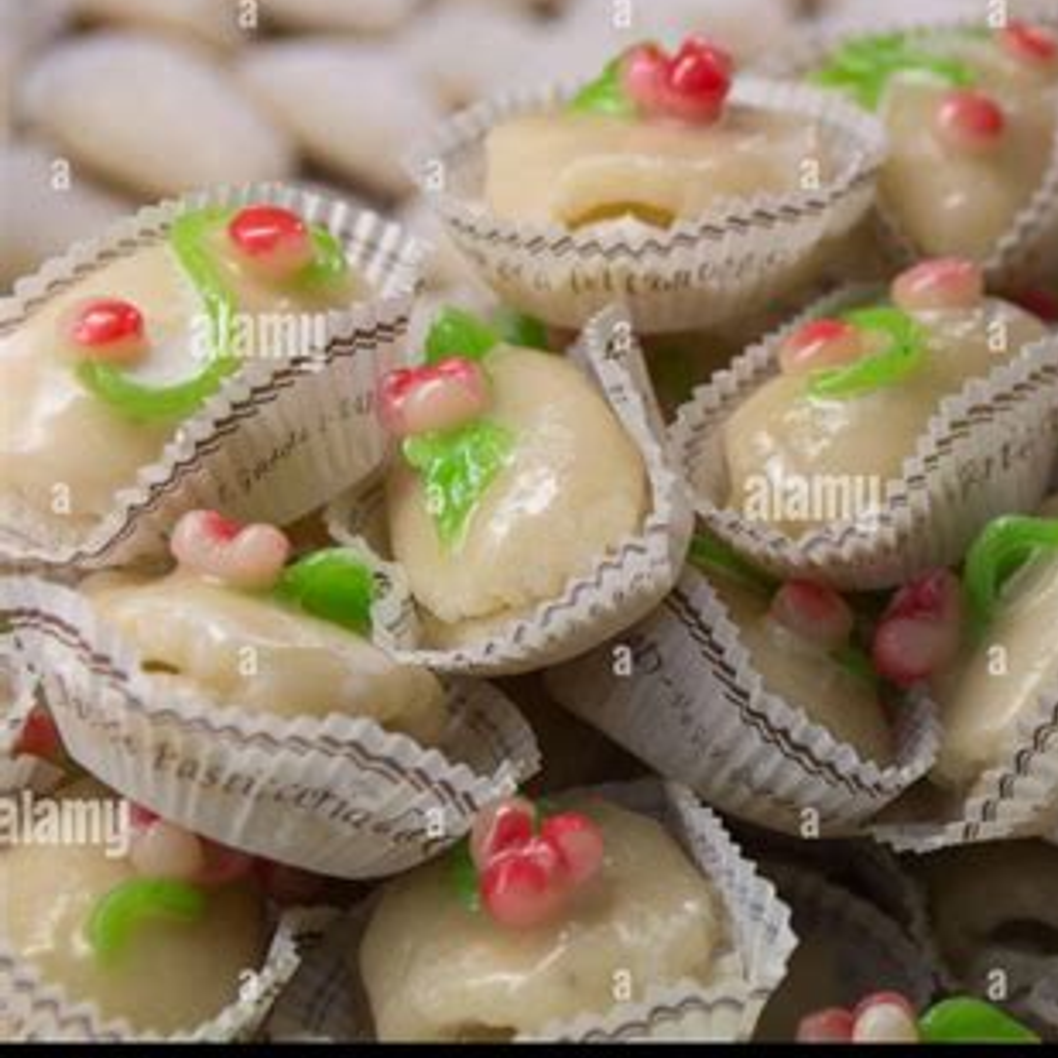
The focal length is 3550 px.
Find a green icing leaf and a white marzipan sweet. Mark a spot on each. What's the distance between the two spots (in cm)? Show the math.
Green icing leaf: pixel (213, 313), depth ≈ 40.8 cm
White marzipan sweet: pixel (546, 960), depth ≈ 38.0 cm
Gap in the image plane ≈ 8.2 cm
Depth gap = 40.8 − 38.0 = 2.8 cm
Straight-line distance = √(gap in the image plane² + depth gap²) = √(8.2² + 2.8²) = 8.7 cm
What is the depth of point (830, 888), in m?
0.422
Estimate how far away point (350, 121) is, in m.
0.527
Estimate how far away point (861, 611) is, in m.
0.422
